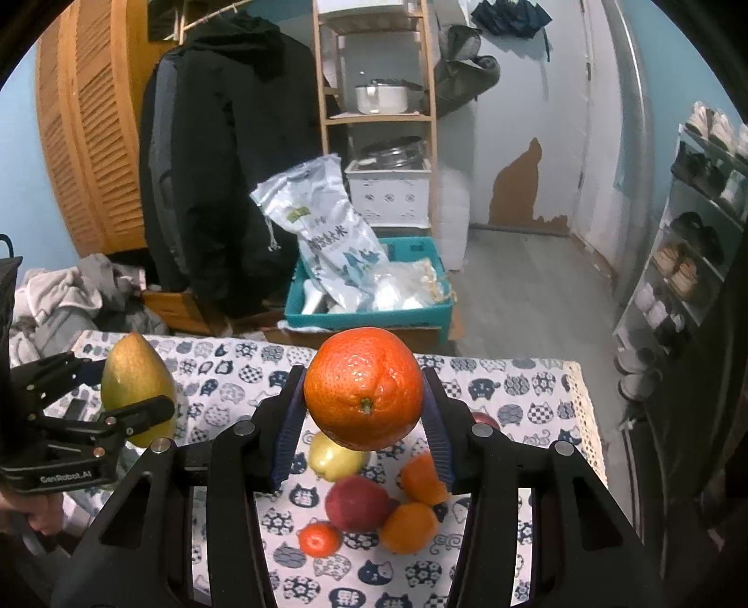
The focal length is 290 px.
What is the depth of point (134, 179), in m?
0.611
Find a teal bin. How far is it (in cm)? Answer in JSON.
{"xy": [401, 248], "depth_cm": 75.4}
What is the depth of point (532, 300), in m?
1.059
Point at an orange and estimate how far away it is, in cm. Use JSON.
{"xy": [362, 383], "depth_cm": 8.2}
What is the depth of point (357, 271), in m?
0.630
